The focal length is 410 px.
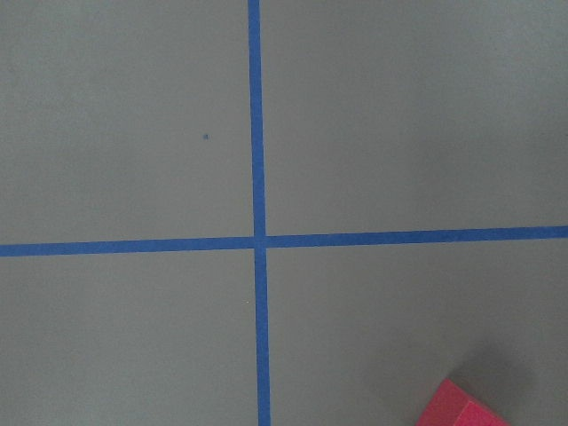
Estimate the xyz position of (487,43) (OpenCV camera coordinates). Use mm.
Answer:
(174, -147, 351)

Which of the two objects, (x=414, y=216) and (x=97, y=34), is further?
(x=97, y=34)

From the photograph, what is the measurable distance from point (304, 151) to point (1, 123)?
10.66 inches

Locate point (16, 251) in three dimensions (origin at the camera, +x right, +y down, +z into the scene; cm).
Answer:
(-23.2, 3.2, 35.6)

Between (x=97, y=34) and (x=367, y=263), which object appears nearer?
(x=367, y=263)

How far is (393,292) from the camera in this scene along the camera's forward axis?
339mm

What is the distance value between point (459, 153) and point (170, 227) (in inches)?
9.90

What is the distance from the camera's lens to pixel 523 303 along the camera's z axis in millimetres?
334

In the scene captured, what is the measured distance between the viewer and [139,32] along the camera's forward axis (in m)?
0.36

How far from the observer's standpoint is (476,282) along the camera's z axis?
1.106 feet

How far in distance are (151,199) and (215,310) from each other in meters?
0.11

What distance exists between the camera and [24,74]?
0.37m

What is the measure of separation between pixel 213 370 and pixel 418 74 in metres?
0.30

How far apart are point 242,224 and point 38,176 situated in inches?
7.27

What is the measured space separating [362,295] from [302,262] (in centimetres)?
5.7

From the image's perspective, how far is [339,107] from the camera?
1.156 ft

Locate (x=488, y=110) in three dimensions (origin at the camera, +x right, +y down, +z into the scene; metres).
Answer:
(0.172, -0.088, 0.347)

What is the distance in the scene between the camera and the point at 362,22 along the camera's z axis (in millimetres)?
357

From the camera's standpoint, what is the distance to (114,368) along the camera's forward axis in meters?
0.34

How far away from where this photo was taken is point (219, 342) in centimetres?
34.3
